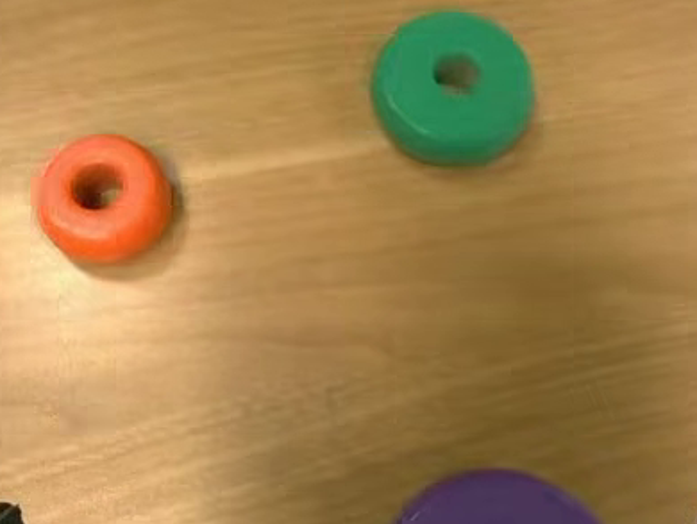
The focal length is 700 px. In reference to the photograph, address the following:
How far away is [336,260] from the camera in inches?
9.50

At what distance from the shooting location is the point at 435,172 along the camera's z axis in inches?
10.01

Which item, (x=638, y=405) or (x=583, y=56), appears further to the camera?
(x=583, y=56)

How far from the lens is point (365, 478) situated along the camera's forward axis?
0.217 metres

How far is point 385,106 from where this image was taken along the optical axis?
0.245m

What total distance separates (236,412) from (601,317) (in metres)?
0.127

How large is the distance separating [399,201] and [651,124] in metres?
0.103

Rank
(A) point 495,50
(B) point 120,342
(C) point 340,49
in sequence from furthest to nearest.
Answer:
(C) point 340,49 > (A) point 495,50 > (B) point 120,342

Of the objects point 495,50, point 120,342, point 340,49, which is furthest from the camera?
point 340,49

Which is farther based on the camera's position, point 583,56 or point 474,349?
point 583,56

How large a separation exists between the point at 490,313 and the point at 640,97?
0.354ft

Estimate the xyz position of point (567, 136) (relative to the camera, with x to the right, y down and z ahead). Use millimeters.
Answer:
(82, -47, 262)

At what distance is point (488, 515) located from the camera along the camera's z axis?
0.197 meters

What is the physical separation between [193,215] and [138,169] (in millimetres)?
26

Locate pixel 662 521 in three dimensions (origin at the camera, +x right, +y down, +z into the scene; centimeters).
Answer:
(10.0, 8.2, 21.7)

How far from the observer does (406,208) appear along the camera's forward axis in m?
0.249

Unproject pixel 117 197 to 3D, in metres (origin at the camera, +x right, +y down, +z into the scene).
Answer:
(-0.078, -0.022, 0.237)

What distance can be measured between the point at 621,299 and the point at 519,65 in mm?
89

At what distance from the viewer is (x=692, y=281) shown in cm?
24.5

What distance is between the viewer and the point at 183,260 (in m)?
0.239

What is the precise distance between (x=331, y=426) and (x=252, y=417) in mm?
25

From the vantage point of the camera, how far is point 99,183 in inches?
9.17
